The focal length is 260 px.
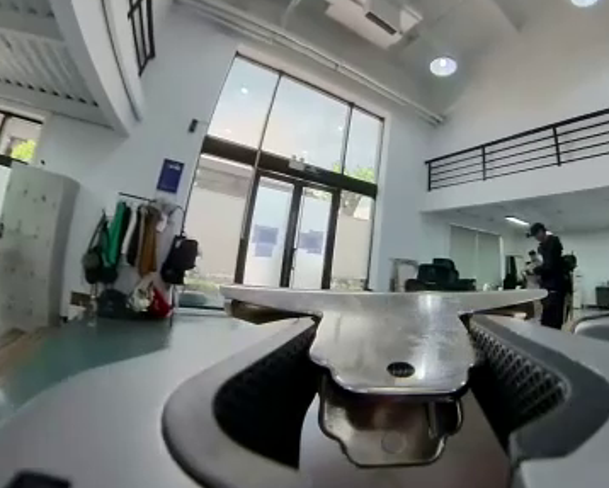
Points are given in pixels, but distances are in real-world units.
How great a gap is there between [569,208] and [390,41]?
4.95 metres

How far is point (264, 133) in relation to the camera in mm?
4428

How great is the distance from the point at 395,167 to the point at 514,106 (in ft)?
9.55

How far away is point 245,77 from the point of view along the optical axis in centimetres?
420.2

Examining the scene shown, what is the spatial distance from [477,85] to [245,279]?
6264mm

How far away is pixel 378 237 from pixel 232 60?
14.098ft

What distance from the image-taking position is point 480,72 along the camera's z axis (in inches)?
157.85

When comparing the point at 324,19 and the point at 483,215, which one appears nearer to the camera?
the point at 324,19

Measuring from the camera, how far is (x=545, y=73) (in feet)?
8.75

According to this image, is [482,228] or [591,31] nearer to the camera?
[591,31]

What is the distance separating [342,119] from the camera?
16.469 ft

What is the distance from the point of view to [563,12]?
192.0cm

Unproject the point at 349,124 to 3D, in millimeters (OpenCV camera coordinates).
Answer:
(861, -2538, 5081)

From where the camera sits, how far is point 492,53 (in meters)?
3.64

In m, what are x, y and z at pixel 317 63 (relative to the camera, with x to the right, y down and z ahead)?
(0.045, -3.503, 4.378)

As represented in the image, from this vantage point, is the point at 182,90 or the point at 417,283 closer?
the point at 417,283

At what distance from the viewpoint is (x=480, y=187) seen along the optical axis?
4101 millimetres
